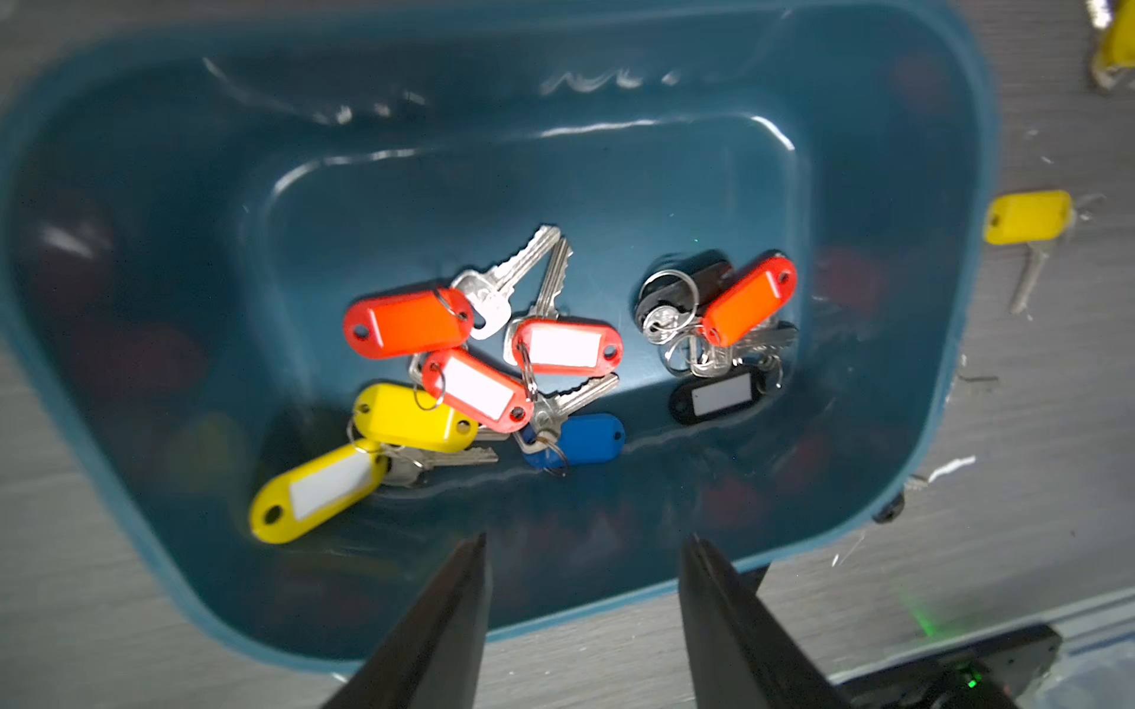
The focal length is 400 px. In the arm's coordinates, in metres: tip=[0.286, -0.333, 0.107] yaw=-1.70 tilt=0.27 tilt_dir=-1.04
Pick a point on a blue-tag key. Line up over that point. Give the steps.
Blue-tag key: pixel (593, 436)
Spot straight below the gripper: (534, 414)
Offset right in the image ≈ 0.026 m
Offset up in the image ≈ -0.013 m
Image right, in the arm's axes = (cos(yaw), sin(yaw)) = (cos(-1.70), sin(-1.70)) = (-0.129, -0.992)
Image up, in the arm's axes = (-sin(yaw), cos(yaw)) = (0.992, -0.129)
Move = offset right × image right + offset up × image up = 0.026 × (-0.129, -0.992) + (-0.013) × (0.992, -0.129) = (-0.016, -0.024) m
Target = tip + move = (0.286, -0.333) + (-0.016, -0.024) = (0.270, -0.357) m
Distance to move = √((-0.016)² + (-0.024)²) = 0.029 m
Already lined up (within 0.02 m)? 0.029 ≥ 0.02, so no
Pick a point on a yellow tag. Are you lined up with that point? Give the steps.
Yellow tag: pixel (305, 496)
Spot straight below the gripper: (534, 414)
Offset right in the image ≈ -0.083 m
Offset up in the image ≈ -0.012 m
Image right, in the arm's axes = (cos(yaw), sin(yaw)) = (cos(-1.70), sin(-1.70)) = (-0.129, -0.992)
Image up, in the arm's axes = (-sin(yaw), cos(yaw)) = (0.992, -0.129)
Move = offset right × image right + offset up × image up = -0.083 × (-0.129, -0.992) + (-0.012) × (0.992, -0.129) = (-0.001, 0.084) m
Target = tip + move = (0.286, -0.333) + (-0.001, 0.084) = (0.285, -0.249) m
Distance to move = √((-0.001)² + 0.084²) = 0.084 m
Lined up (within 0.02 m)? 0.084 ≥ 0.02, so no
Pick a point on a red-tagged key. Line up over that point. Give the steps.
Red-tagged key: pixel (411, 323)
Spot straight below the gripper: (534, 414)
Offset right in the image ≈ -0.045 m
Offset up in the image ≈ 0.041 m
Image right, in the arm's axes = (cos(yaw), sin(yaw)) = (cos(-1.70), sin(-1.70)) = (-0.129, -0.992)
Image up, in the arm's axes = (-sin(yaw), cos(yaw)) = (0.992, -0.129)
Move = offset right × image right + offset up × image up = -0.045 × (-0.129, -0.992) + 0.041 × (0.992, -0.129) = (0.046, 0.039) m
Target = tip + move = (0.286, -0.333) + (0.046, 0.039) = (0.332, -0.294) m
Distance to move = √(0.046² + 0.039²) = 0.060 m
Already lined up (within 0.02 m)? 0.060 ≥ 0.02, so no
